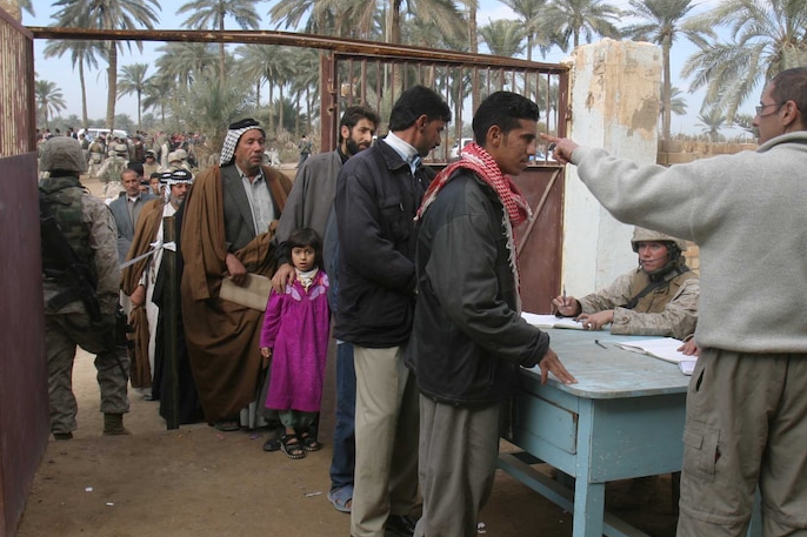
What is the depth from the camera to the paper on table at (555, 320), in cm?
412.9
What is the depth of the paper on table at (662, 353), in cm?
363.5
